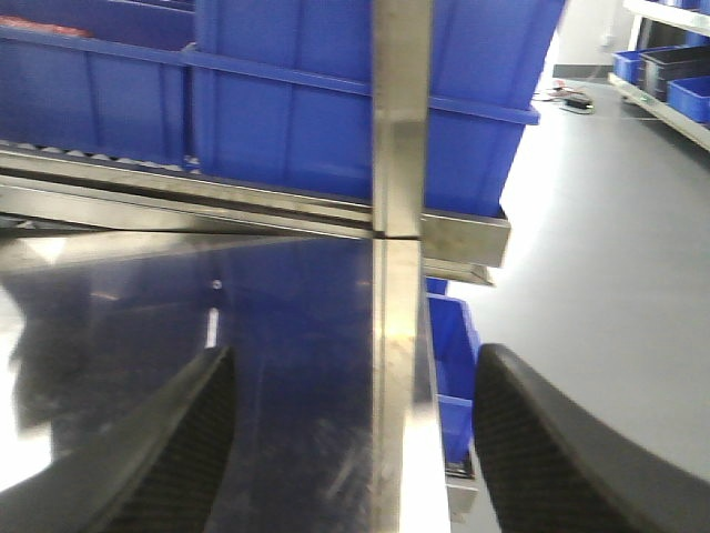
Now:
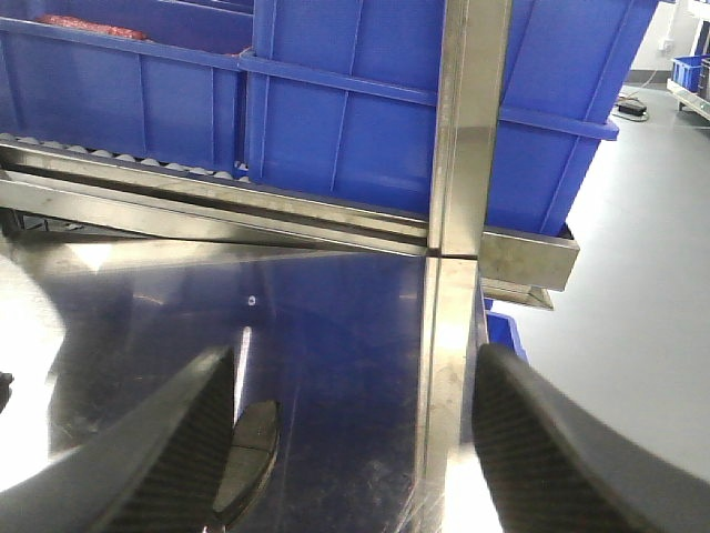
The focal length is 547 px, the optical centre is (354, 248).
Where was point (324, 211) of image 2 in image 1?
[273, 199]
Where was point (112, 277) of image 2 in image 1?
[67, 268]
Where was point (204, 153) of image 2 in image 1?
[154, 147]
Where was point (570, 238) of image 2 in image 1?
[504, 218]
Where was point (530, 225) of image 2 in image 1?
[467, 207]
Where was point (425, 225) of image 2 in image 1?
[369, 210]
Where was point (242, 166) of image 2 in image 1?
[192, 159]
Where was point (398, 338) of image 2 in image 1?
[344, 311]
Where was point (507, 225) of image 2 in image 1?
[446, 208]
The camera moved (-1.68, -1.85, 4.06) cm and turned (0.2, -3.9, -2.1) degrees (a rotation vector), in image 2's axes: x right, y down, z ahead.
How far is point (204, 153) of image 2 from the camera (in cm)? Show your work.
In image 1: (154, 147)
Lens distortion: small
Corrected for the turn = (154, 147) rotated by (-0.2, 3.9, 2.1) degrees = (199, 145)
Parallax in y = 145 − 153 = -8 px, too small to triangulate
Estimated depth ≈ 80.5 cm
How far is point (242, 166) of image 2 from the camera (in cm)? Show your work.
In image 1: (192, 159)
Lens distortion: small
Corrected for the turn = (192, 159) rotated by (-0.2, 3.9, 2.1) degrees = (235, 157)
Parallax in y = 157 − 166 = -9 px, too small to triangulate
Estimated depth ≈ 81.3 cm
